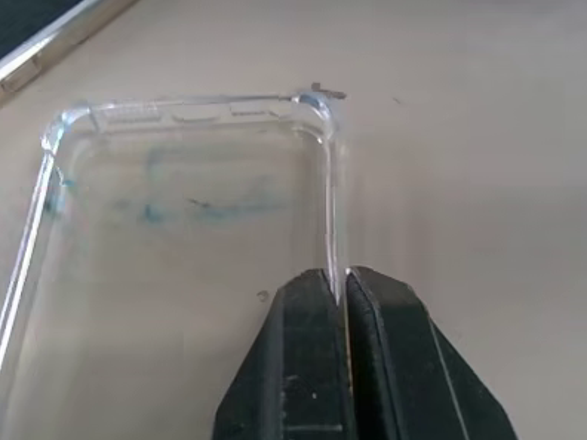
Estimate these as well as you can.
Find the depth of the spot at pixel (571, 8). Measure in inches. Approx. 4.9 inches.
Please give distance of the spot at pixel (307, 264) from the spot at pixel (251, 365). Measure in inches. Approx. 1.2 inches.
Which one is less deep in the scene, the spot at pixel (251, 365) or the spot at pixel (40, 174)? The spot at pixel (251, 365).
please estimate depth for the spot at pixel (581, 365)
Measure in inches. Approx. 3.3 inches.
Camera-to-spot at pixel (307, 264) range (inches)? Approx. 3.9 inches.
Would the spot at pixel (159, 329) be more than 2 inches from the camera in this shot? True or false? True.
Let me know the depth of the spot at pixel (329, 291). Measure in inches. Approx. 3.6 inches.
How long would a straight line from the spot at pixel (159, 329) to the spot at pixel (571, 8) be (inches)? Approx. 4.2 inches.
